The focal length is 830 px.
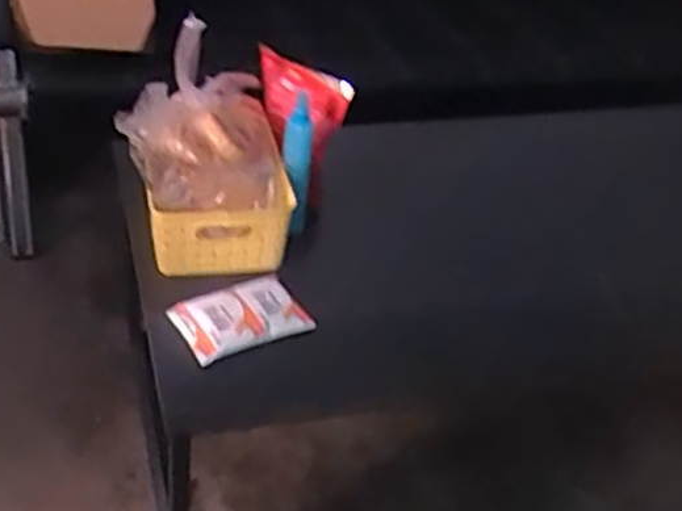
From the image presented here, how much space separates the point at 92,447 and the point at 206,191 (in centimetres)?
65.2

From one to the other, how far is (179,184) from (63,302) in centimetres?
74.5

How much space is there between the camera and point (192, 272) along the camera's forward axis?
109.0 centimetres

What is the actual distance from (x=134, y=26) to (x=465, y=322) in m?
0.905

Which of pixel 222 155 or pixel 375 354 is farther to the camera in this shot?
pixel 375 354

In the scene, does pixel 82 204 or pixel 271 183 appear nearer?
pixel 271 183

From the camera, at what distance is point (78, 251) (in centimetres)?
169.5

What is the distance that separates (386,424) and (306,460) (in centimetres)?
15.8

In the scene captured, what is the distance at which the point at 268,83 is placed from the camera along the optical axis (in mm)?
1191

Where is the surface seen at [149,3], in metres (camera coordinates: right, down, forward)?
(-0.384, -0.503, 1.655)

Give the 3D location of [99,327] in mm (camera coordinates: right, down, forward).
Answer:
(-480, 143, 1591)

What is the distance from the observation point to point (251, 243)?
1.088 m

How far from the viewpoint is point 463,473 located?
1431mm

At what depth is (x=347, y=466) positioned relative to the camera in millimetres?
1469

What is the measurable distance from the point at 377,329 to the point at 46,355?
0.699m

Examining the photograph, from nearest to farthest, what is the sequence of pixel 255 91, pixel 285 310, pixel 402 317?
pixel 285 310
pixel 255 91
pixel 402 317

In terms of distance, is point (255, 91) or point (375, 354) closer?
point (255, 91)

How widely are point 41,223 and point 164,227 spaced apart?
30.95 inches

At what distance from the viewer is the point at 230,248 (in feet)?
3.555

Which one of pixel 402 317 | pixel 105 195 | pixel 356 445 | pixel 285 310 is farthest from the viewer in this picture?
pixel 105 195

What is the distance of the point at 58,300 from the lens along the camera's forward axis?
5.412ft

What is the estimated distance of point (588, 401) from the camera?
1223mm

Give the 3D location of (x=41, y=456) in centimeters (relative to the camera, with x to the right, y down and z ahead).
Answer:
(-53.1, 35.7, 139.6)
